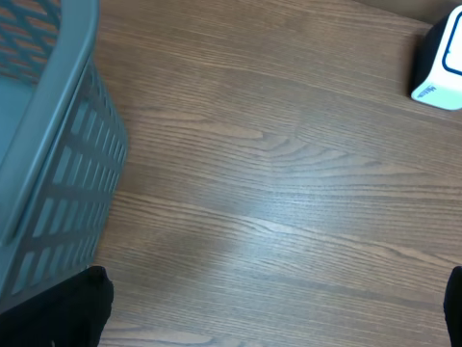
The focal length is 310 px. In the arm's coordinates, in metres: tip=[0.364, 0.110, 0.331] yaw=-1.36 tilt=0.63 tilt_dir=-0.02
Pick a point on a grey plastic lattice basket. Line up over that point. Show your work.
Grey plastic lattice basket: pixel (41, 139)
Where the gripper would land: (221, 237)
Offset right in the picture ~ -0.104 m
Offset up in the picture ~ 0.061 m
Picture right, in the arm's axes = (cos(yaw), sin(yaw)) = (cos(-1.36), sin(-1.36)) = (0.209, -0.978)
Picture up, in the arm's axes = (-sin(yaw), cos(yaw)) = (0.978, 0.209)
Move = offset right * picture right + offset up * picture up = -0.104 * (0.209, -0.978) + 0.061 * (0.978, 0.209) = (0.038, 0.114) m
New position = tip + move = (0.364, 0.110) + (0.038, 0.114) = (0.402, 0.224) m
Distance to move = sqrt(0.038**2 + 0.114**2) = 0.120 m
Lined up already (within 0.02 m)? 0.120 >= 0.02, so no
